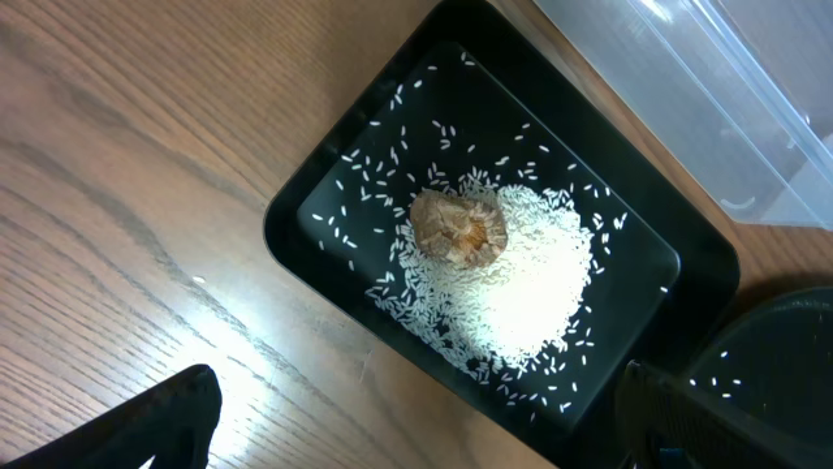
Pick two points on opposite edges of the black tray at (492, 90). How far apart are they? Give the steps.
Real size ~ 28.6 cm
Edge pixels: (353, 108), (670, 370)
Apparent size = sqrt((670 - 353)**2 + (370 - 108)**2) = 411 px
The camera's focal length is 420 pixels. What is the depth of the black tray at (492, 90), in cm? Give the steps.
Distance = focal length * real size / apparent size = 420 * 28.6 / 411 = 29.2 cm
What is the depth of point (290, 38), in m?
0.258
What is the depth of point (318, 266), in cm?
26.1
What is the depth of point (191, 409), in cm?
8.4
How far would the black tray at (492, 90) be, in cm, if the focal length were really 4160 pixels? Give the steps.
Distance = focal length * real size / apparent size = 4160 * 28.6 / 411 = 289.5 cm
